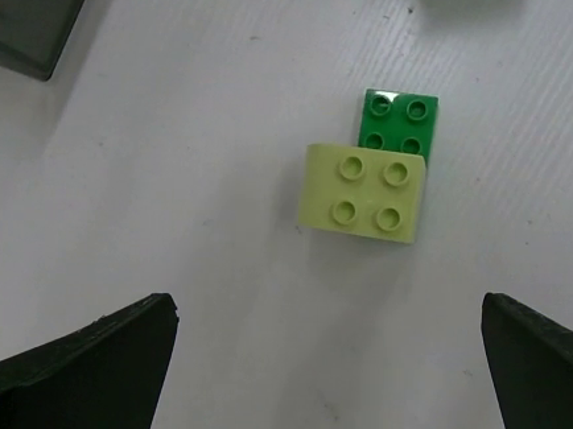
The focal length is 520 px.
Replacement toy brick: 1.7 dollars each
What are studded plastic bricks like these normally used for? Building toy structures
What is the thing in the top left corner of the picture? It's a dark object with a rounded corner, only partly in view, so I can't tell exactly what it is.
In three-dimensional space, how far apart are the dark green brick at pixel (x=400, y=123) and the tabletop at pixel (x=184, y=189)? roughly 10.7 centimeters
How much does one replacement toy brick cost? One replacement toy brick costs 1.7 dollars.
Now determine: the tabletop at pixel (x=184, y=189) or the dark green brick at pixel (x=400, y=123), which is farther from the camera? The tabletop is deeper.
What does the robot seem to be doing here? It seems to be positioning its open gripper over toy building bricks, perhaps to pick one up or stack them.
